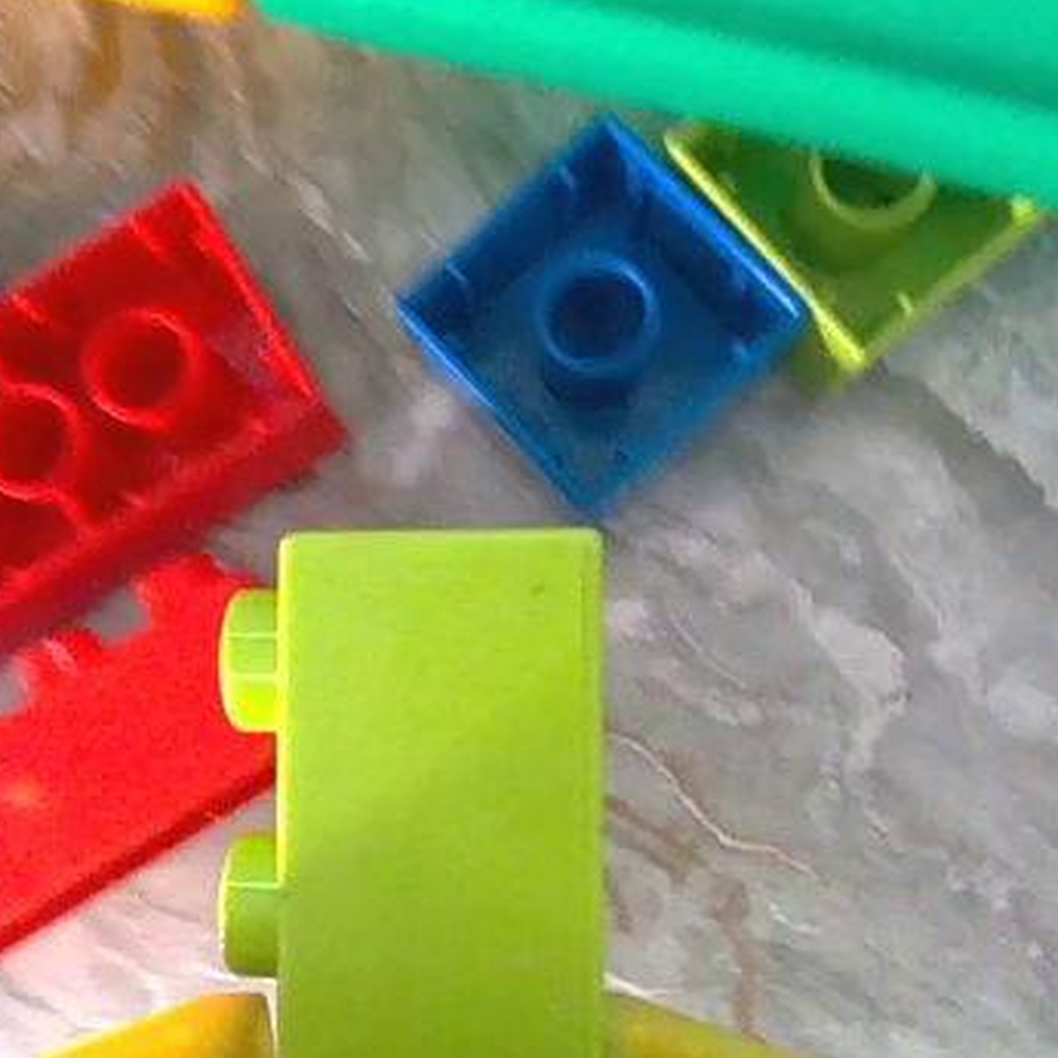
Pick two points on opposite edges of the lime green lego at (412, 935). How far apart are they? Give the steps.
Physical span ≈ 2.3 cm
Edge pixels: (222, 937), (601, 934)
Span in the image = √((601 - 222)² + (937 - 934)²) = 379 px
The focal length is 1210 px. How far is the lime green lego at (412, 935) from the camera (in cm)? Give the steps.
Depth = focal length · physical span / span in the image = 1210 · 2.3 / 379 = 7.3 cm
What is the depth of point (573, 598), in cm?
6.8
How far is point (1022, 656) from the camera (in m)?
0.141
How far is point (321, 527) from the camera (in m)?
0.155
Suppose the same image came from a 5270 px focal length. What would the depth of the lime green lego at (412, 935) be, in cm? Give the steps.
Depth = focal length · physical span / span in the image = 5270 · 2.3 / 379 = 32.0 cm
